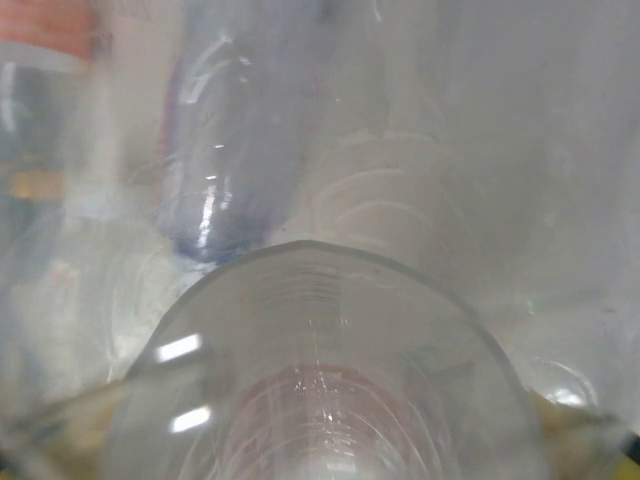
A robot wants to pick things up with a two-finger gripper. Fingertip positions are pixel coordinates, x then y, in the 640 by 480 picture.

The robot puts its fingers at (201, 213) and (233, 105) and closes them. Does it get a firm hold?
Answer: No

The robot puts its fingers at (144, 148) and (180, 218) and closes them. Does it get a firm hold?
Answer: No

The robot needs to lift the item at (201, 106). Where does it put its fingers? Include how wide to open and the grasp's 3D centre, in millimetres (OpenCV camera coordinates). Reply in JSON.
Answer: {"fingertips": [[203, 156], [237, 38]], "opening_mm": 56, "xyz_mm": [-46, -65, 182]}

